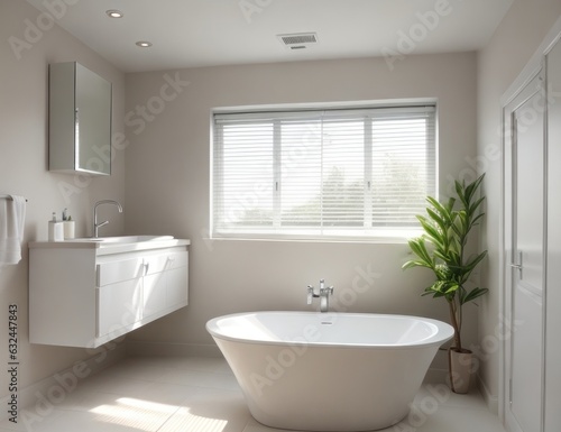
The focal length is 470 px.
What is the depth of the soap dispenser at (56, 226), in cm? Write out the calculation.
Edges: (53, 211), (53, 241)
Actual size ≈ 19.2 cm
Size in the image = 241 - 211 = 30 px
Distance from the camera = focal length · actual size / size in the image = 470 · 19.2 / 30 = 300.8 cm
